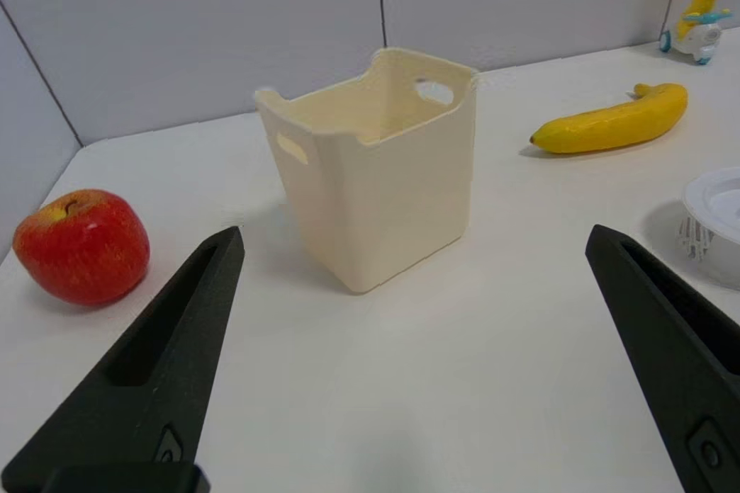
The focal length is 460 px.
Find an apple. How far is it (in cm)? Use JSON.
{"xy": [79, 245], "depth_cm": 29.7}
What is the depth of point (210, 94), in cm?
58.2
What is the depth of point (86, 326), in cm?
32.2
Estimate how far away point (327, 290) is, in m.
0.326
